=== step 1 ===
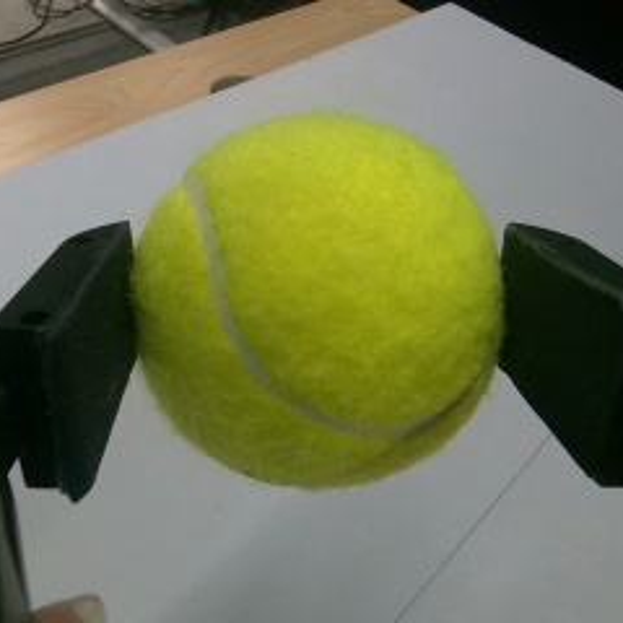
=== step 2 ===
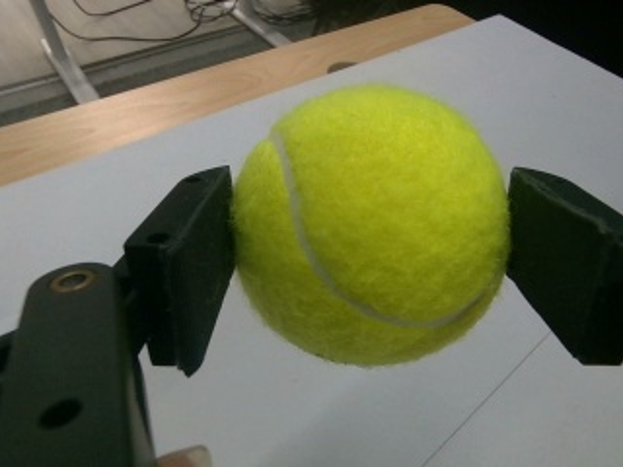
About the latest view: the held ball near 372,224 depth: 8.8 centimetres
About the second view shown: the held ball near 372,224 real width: 6.7 centimetres
